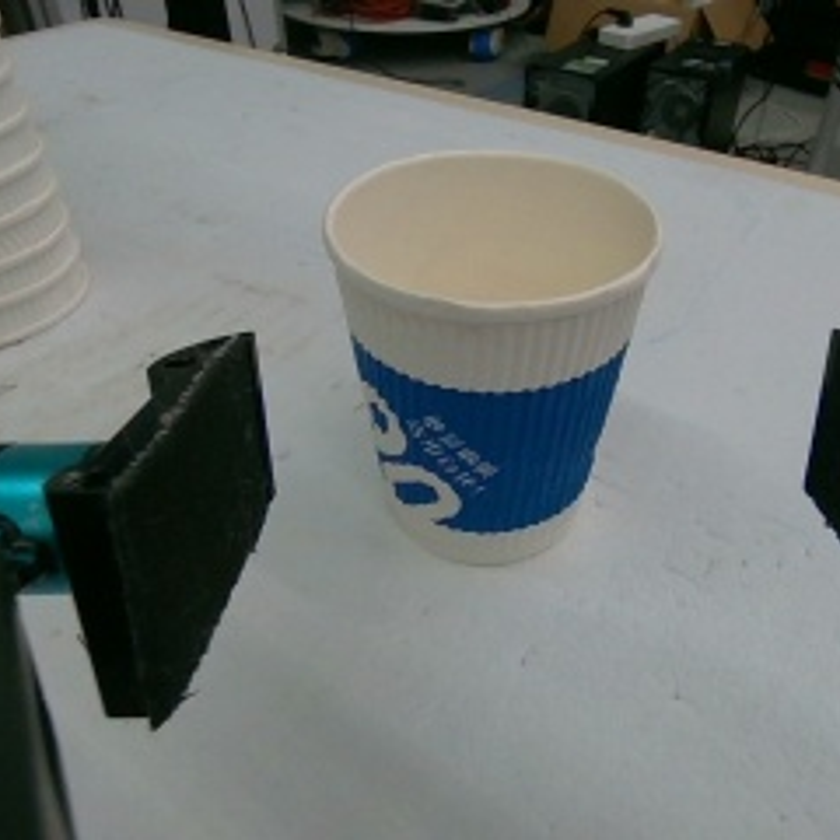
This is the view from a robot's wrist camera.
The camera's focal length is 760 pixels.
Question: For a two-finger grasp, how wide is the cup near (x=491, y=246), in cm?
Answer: Best guess: 6.5 centimetres.

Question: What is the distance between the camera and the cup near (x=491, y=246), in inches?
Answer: The depth is 8.6 inches.

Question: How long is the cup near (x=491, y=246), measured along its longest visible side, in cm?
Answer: About 10.7 centimetres.

